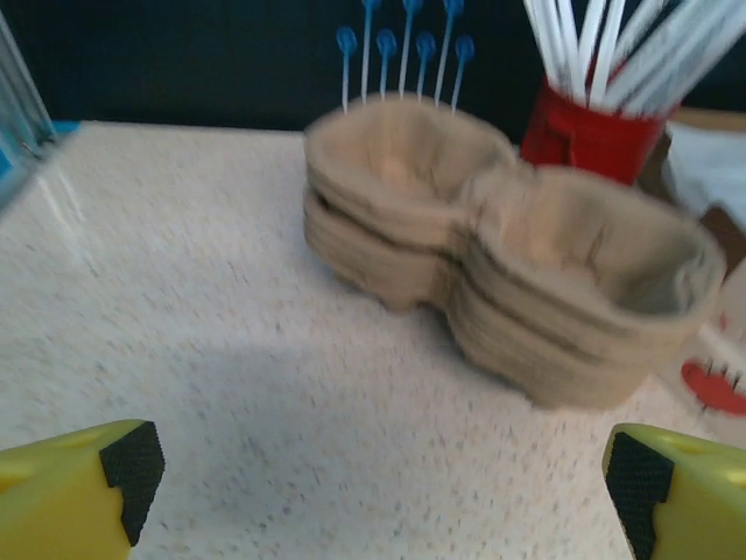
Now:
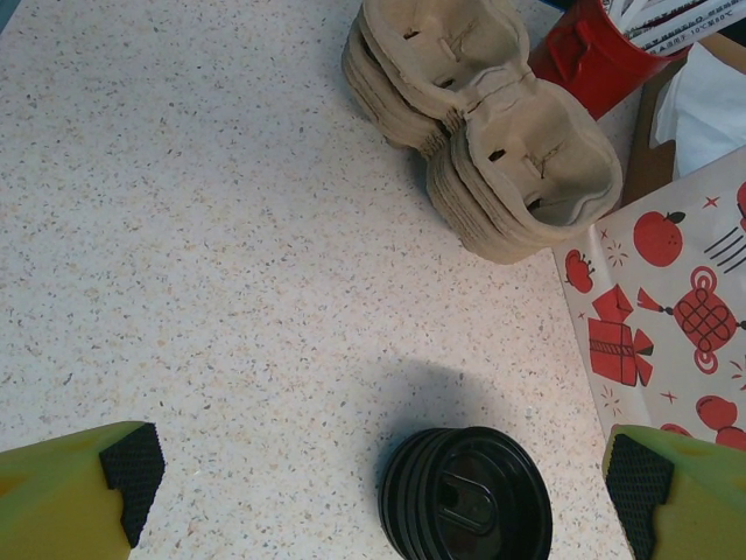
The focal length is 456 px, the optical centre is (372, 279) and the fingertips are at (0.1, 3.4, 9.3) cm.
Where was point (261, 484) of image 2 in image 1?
out of view
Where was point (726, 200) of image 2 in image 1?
out of view
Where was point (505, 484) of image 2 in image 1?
out of view
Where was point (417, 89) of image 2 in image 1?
[398, 214]
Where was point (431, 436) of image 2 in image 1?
out of view
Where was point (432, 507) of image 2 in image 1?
out of view
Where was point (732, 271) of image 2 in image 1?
out of view
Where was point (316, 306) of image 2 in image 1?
out of view
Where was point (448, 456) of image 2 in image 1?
out of view
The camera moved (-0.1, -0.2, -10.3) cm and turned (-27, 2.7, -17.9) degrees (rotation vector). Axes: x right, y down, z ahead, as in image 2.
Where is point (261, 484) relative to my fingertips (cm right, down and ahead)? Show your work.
Same point in image 1: out of view, so can't triangulate
Depth ≈ 29.7 cm
Right of the camera ≈ -7.3 cm
Down from the camera ≈ 13.5 cm
From the fingertips = (right, down, depth) - fingertips = (-7.3, 13.5, 29.7) - (0.1, 3.4, 9.3) = (-7.4, 10.1, 20.4) cm
Between the fingers? no
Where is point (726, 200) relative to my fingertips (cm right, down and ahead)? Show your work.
Same point in image 1: out of view, so can't triangulate
Depth ≈ 25.2 cm
Right of the camera ≈ 19.9 cm
Down from the camera ≈ -4.4 cm
From the fingertips = (right, down, depth) - fingertips = (19.9, -4.4, 25.2) - (0.1, 3.4, 9.3) = (19.8, -7.8, 15.9) cm
Between the fingers? no
